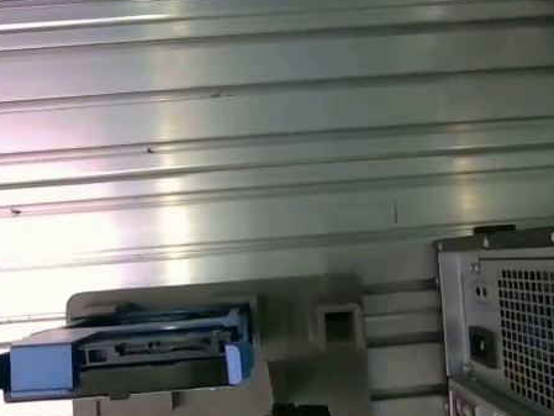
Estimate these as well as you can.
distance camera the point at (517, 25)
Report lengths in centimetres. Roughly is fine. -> 40 centimetres.
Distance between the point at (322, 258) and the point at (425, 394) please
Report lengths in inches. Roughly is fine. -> Roughly 5 inches in a straight line.
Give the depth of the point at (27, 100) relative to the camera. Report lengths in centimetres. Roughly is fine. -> About 37 centimetres from the camera.
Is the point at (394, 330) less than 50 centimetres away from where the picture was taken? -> Yes.
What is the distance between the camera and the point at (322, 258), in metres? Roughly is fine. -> Somewhere near 0.37 metres.
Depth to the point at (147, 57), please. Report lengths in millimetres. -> Its depth is about 382 millimetres.
